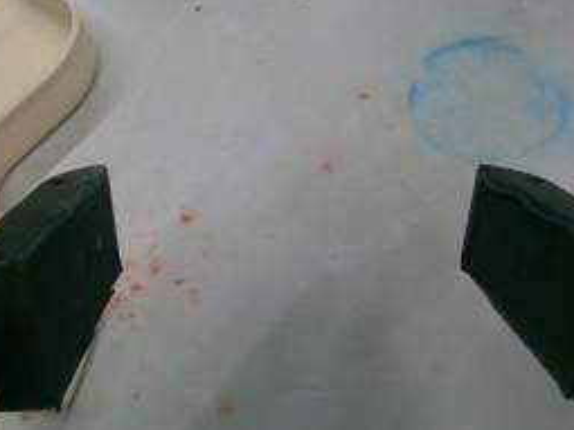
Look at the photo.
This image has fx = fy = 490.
**Am I right that the surface at x=518, y=426 is closer to the camera than the surface at x=174, y=43, or not? Answer yes or no.**
Yes

**Please tell me the depth of the surface at x=352, y=217 as seen from the camera.**
141 mm

**how far away is the surface at x=489, y=388 from the camera in this shot**
114 mm

**Quick one: depth of the surface at x=509, y=248?**
90 mm

**What's the depth to the surface at x=244, y=404?**
122 mm

